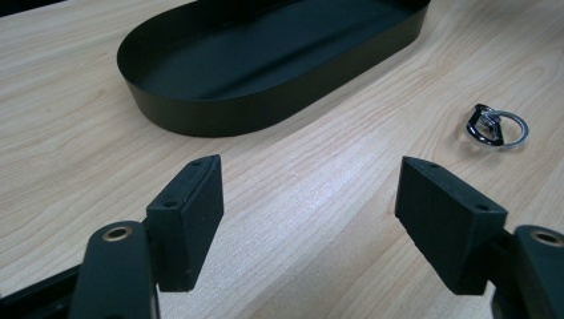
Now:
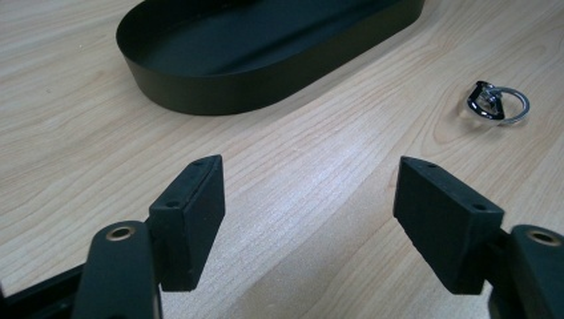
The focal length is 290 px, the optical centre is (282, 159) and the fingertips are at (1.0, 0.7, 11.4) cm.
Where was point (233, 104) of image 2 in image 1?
[232, 126]
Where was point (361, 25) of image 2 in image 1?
[360, 47]
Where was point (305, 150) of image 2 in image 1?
[303, 175]
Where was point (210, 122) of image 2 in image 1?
[209, 144]
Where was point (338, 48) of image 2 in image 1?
[337, 70]
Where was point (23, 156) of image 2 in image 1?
[21, 177]
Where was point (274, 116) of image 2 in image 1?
[273, 138]
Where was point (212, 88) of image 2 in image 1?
[210, 111]
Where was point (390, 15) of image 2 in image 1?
[389, 36]
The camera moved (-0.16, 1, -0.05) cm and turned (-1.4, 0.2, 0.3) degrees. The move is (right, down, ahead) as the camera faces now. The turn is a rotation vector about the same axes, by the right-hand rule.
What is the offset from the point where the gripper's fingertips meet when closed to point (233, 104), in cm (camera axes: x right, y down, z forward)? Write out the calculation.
Match in image 1: (232, 126)
Lens distortion: small
Corrected for the turn = (232, 126) rotated by (1.4, -0.2, -0.3) degrees = (231, 119)
Parallax in y = 119 - 104 = 15 px
Pixels from centre = 119 - 159 = -40 px
Depth = (focal length · move down - pixels from centre · move ahead) / parallax = (290 · 1 - (-40) · (-0.05)) / 15 = (290 - 2) / 15 = 288 / 15 = 19.2 cm
Right of the camera = (x - centre x) · depth / focal length = (233 - 282) · 19.2 / 290 = -3.2 cm
Down from the camera = (y - centre y) · depth / focal length = (104 - 159) · 19.2 / 290 = -3.6 cm
Offset = (right, down, depth) - fingertips = (-3.2, -3.6, 19.2) - (1.0, 0.7, 11.4) = (-4.2, -4.3, 7.8) cm
Between the fingers? no
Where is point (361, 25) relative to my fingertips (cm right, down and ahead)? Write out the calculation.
Match in image 1: (360, 47)
Lens distortion: small
Corrected for the turn = (360, 47) rotated by (1.4, -0.2, -0.3) degrees = (359, 38)
Parallax in y = 38 - 25 = 13 px
Pixels from centre = 38 - 159 = -121 px
Depth = (focal length · move down - pixels from centre · move ahead) / parallax = (290 · 1 - (-121) · (-0.05)) / 13 = (290 - 6.05) / 13 = 283.95 / 13 = 21.8 cm
Right of the camera = (x - centre x) · depth / focal length = (361 - 282) · 21.8 / 290 = 5.9 cm
Down from the camera = (y - centre y) · depth / focal length = (25 - 159) · 21.8 / 290 = -10.1 cm
Offset = (right, down, depth) - fingertips = (5.9, -10.1, 21.8) - (1.0, 0.7, 11.4) = (4.9, -10.8, 10.4) cm
Between the fingers? no
